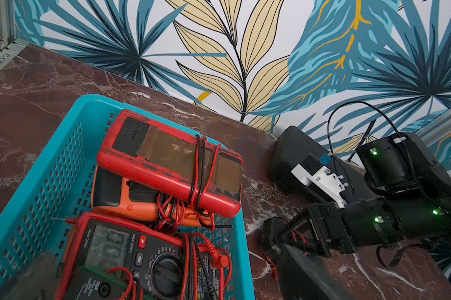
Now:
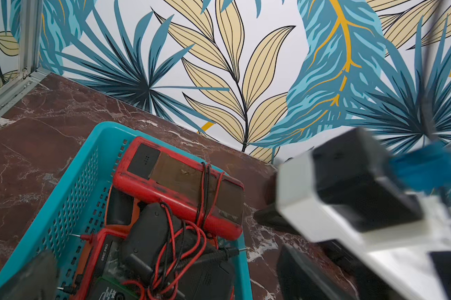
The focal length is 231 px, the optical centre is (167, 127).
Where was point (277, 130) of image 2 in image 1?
[277, 97]
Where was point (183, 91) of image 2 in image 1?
[176, 59]
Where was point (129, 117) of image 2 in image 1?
[119, 89]
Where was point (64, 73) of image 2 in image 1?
[46, 44]
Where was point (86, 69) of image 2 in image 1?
[69, 38]
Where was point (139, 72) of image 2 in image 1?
[127, 39]
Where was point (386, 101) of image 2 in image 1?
[395, 61]
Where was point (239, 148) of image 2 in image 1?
[237, 118]
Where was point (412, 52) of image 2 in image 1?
[429, 3]
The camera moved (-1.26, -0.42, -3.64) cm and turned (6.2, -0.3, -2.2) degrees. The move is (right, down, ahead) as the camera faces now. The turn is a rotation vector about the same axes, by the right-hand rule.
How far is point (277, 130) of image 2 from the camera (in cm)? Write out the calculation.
Match in image 1: (277, 97)
Lens distortion: small
Corrected for the turn = (277, 97) rotated by (-6.2, 0.3, 2.2) degrees = (278, 126)
Parallax in y = 126 - 130 = -4 px, too small to triangulate
Depth ≈ 70.2 cm
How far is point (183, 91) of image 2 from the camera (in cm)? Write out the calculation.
Match in image 1: (176, 59)
Lens distortion: small, but non-square pixels can throw off triangulation
Depth ≈ 65.1 cm
